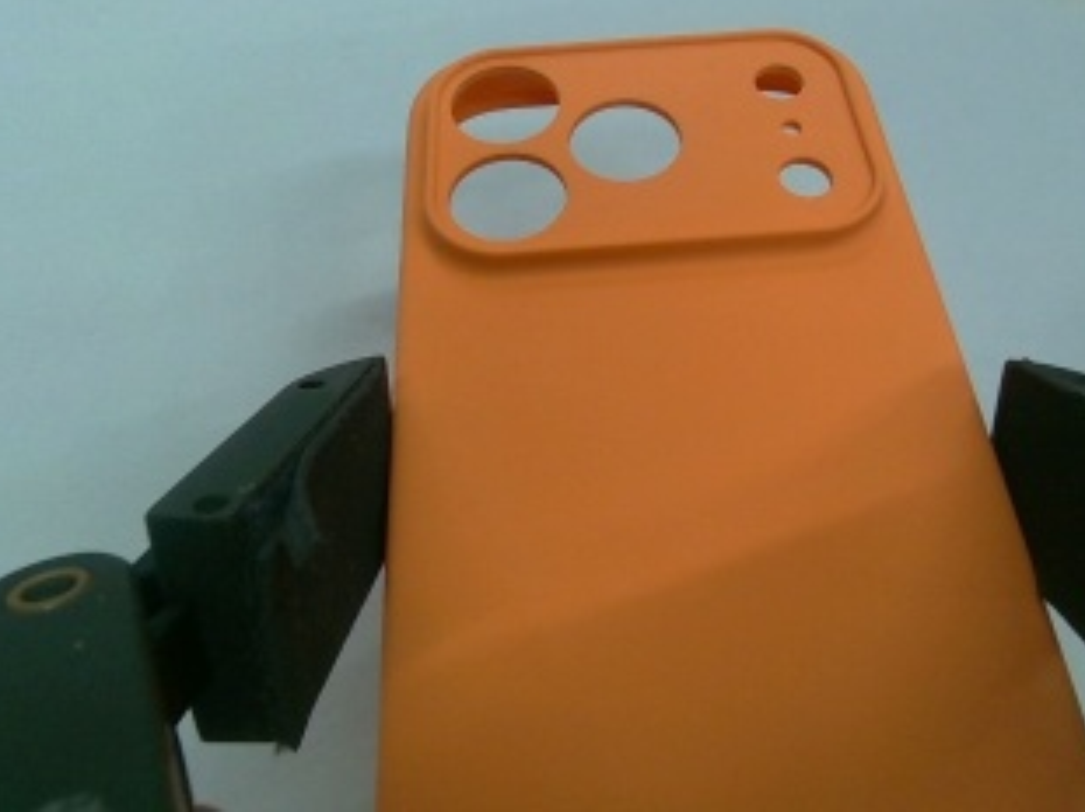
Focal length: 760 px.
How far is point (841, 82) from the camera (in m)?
0.108
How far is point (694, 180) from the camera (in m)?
0.098
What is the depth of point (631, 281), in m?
0.093
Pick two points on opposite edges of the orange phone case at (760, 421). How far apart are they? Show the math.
Physical span: about 6.6 cm
Opposite edges: (397, 421), (981, 421)
Span in the image = 981 - 397 = 584 px
